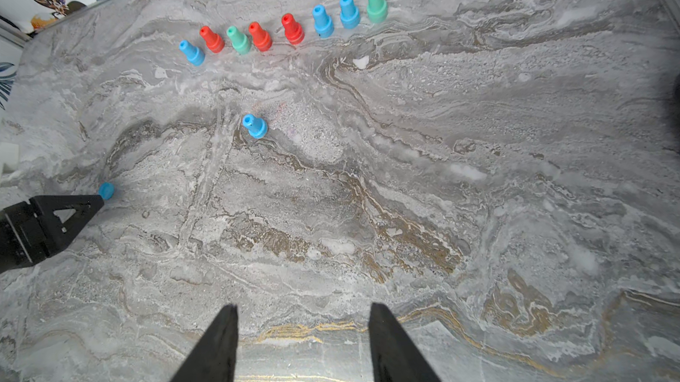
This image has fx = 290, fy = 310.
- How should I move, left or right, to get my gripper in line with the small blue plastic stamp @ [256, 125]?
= left
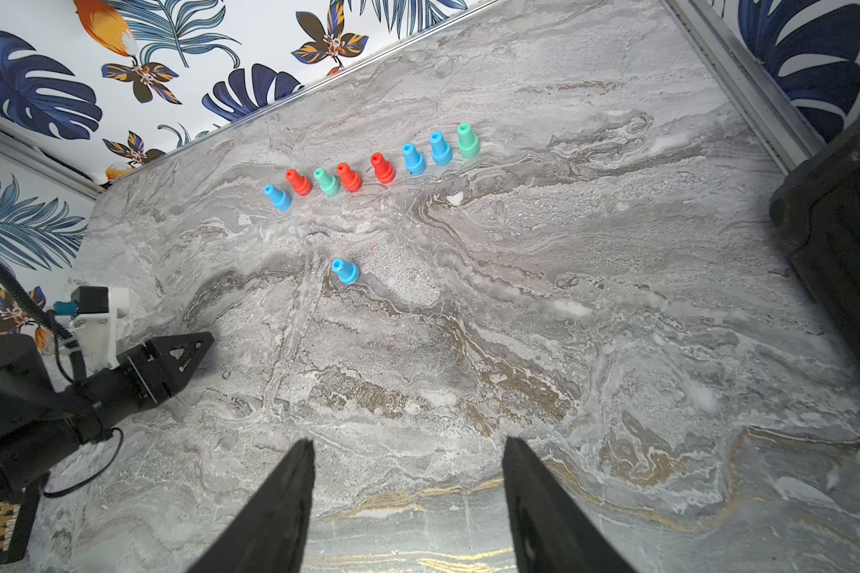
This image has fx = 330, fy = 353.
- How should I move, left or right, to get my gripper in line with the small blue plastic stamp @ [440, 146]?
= right
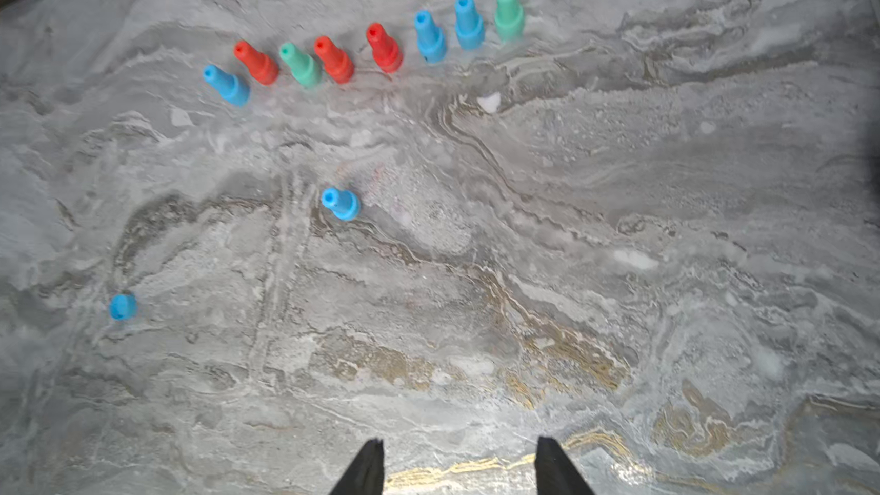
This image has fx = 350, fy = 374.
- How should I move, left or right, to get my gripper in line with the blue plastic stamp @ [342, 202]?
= left
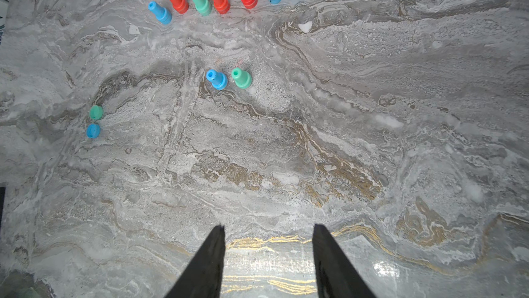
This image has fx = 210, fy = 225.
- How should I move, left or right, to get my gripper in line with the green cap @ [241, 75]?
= left
